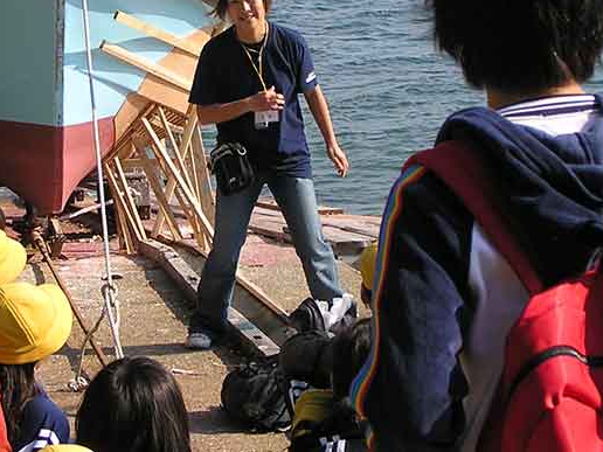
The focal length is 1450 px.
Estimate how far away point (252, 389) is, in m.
5.152
